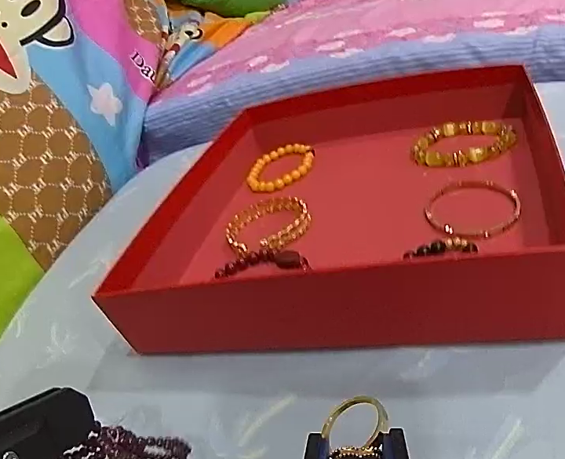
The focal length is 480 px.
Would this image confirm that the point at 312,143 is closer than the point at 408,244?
No

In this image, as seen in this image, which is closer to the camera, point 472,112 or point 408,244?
point 408,244

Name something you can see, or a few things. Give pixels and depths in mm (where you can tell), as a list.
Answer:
- red tray (354, 317): 203 mm
- dark charm (354, 430): 182 mm
- dark purple bead bracelet (138, 457)

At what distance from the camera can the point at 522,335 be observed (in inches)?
7.15

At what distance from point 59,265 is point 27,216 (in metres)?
0.07

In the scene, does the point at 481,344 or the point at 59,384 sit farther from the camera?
the point at 59,384

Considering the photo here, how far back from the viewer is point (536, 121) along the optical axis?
0.28 metres

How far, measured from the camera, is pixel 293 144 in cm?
42.7

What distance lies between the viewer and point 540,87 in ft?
1.29

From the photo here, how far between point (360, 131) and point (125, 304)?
0.815 ft

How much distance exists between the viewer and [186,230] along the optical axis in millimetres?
337

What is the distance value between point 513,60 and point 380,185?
23.9cm

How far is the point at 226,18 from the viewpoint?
0.96 m

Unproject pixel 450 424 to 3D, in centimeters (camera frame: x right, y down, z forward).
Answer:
(6.5, 7.4, 16.9)

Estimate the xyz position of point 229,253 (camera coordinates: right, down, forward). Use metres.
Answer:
(-0.036, 0.016, 0.329)

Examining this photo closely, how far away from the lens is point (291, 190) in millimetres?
373

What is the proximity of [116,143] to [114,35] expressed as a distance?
182mm

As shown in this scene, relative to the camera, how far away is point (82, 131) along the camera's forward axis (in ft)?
1.70
